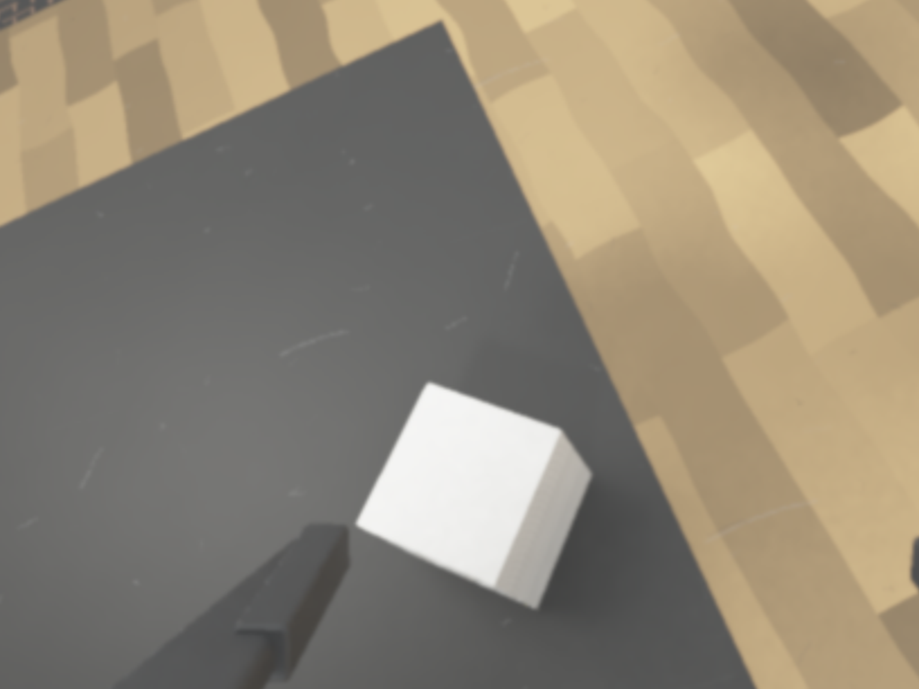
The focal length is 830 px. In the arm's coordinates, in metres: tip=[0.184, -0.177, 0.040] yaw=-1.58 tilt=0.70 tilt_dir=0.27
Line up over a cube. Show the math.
Cube: pixel (478, 494)
Going straight down, the gripper lands at: (691, 629)
Offset right in the image ≈ -0.049 m
Offset up in the image ≈ 0.029 m
Image right, in the arm's axes = (cos(yaw), sin(yaw)) = (cos(-1.58), sin(-1.58)) = (-0.009, -1.000)
Image up, in the arm's axes = (-sin(yaw), cos(yaw)) = (1.000, -0.009)
Move = offset right × image right + offset up × image up = -0.049 × (-0.009, -1.000) + 0.029 × (1.000, -0.009) = (0.029, 0.049) m
Goal = tip + move = (0.184, -0.177) + (0.029, 0.049) = (0.213, -0.128) m
Length of the move = √(0.029² + 0.049²) = 0.057 m
Lined up to begin with (within 0.02 m)? 0.057 ≥ 0.02, so no
